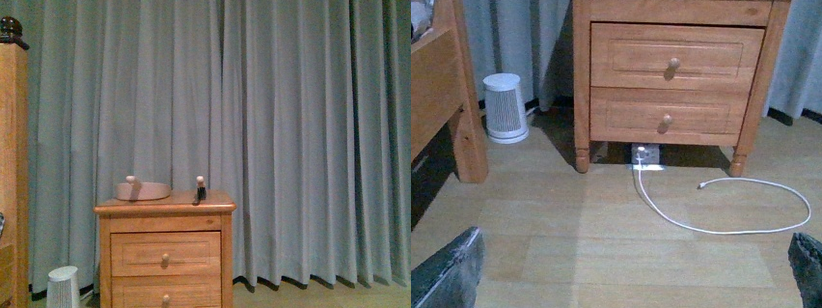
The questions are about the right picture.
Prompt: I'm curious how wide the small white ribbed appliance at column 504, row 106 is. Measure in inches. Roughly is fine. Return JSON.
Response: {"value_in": 4}

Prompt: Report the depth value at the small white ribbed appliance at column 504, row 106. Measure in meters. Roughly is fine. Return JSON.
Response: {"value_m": 1.12}

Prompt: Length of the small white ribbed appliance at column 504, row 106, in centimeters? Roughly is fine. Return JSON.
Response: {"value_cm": 21}

